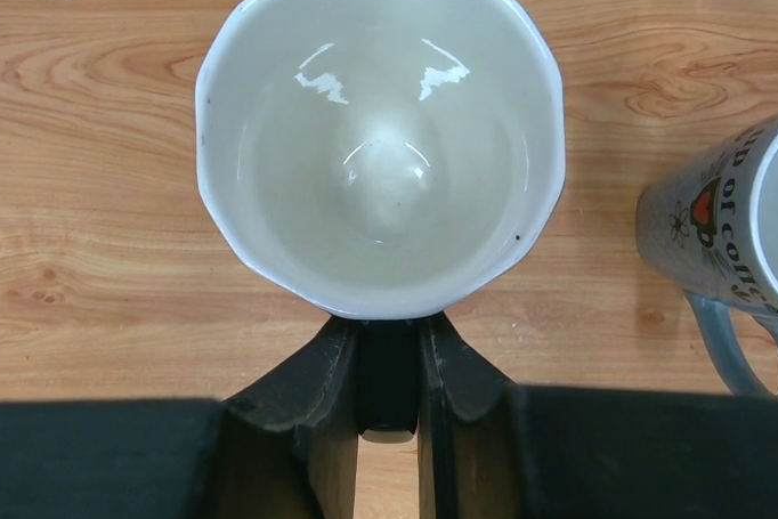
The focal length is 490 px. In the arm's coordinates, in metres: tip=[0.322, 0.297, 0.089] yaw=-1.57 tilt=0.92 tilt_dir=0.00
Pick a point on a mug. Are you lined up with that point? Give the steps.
Mug: pixel (380, 88)
Where the gripper would land, going straight down: (367, 312)
Gap right in the picture ≈ 0.006 m
Gap up in the picture ≈ 0.059 m
Picture right, in the arm's axes = (cos(yaw), sin(yaw)) = (cos(-1.57), sin(-1.57)) = (0.001, -1.000)
Picture up, in the arm's axes = (-sin(yaw), cos(yaw)) = (1.000, 0.001)
Move = gap right × picture right + gap up × picture up = 0.006 × (0.001, -1.000) + 0.059 × (1.000, 0.001) = (0.059, -0.006) m
Goal = tip + move = (0.322, 0.297) + (0.059, -0.006) = (0.381, 0.291) m
Length of the move = √(0.059² + (-0.006)²) = 0.059 m
Lined up (within 0.02 m)? 0.059 ≥ 0.02, so no
